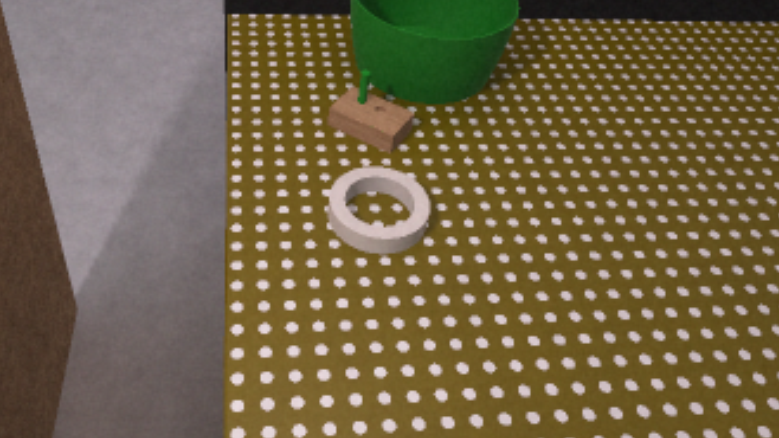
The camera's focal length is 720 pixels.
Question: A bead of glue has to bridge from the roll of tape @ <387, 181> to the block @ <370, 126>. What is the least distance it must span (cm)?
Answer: 5.3

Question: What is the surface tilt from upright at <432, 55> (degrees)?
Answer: 5

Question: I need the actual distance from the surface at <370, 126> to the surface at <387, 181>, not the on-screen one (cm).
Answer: 8.8

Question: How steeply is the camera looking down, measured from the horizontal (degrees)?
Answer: 46

